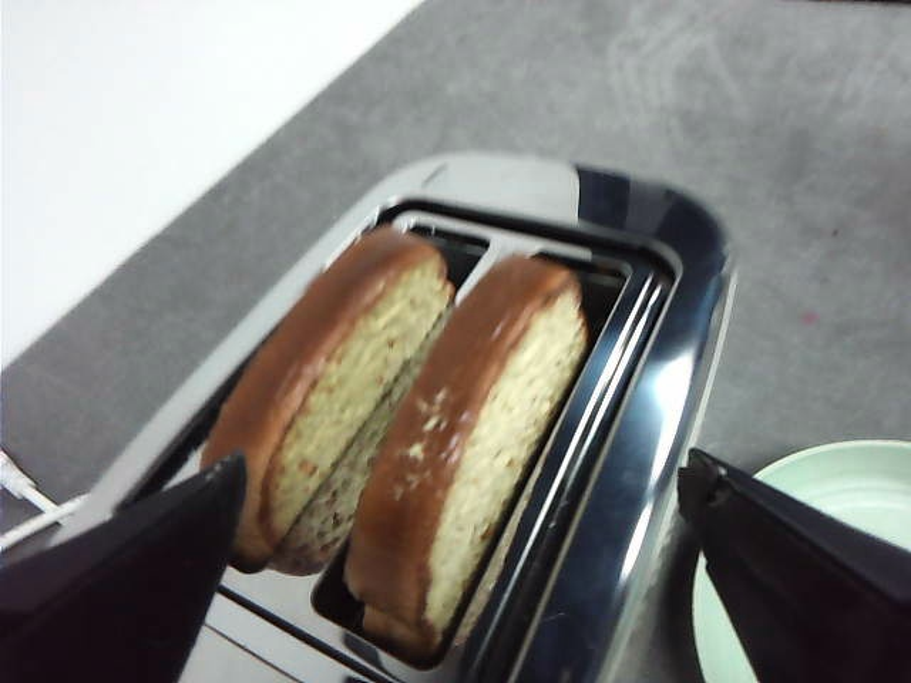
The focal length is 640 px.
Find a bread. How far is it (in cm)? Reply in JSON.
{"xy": [473, 419], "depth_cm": 14.2}
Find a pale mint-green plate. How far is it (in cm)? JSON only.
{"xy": [851, 480], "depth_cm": 33.4}
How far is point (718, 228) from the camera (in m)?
0.23
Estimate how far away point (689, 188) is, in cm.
52.8
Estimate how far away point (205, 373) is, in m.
0.22
